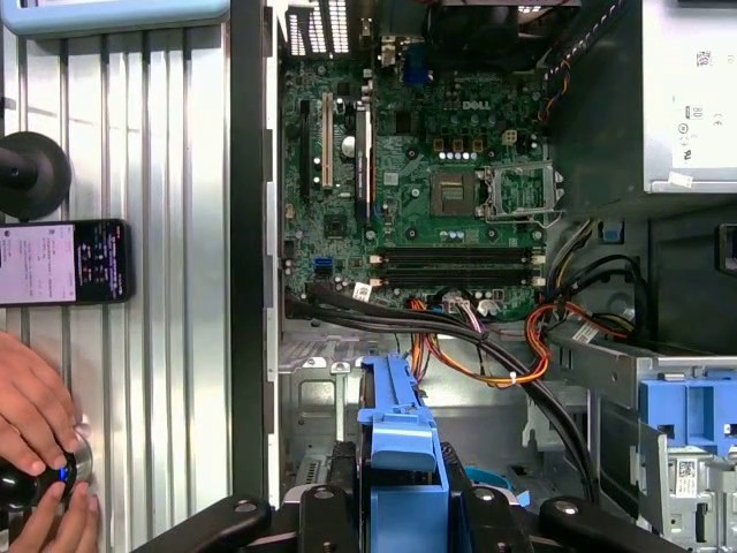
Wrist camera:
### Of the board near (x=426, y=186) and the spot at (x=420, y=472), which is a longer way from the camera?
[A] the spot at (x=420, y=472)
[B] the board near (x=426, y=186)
[B] the board near (x=426, y=186)

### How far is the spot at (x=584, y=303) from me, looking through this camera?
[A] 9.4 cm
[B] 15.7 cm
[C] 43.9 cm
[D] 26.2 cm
[C] 43.9 cm

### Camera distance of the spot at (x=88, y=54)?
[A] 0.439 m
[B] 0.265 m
[A] 0.439 m

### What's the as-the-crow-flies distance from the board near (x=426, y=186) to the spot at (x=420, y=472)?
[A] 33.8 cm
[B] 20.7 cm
[A] 33.8 cm

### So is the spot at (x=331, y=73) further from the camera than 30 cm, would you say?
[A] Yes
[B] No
[A] Yes

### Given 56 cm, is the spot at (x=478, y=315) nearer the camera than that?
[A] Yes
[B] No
[A] Yes

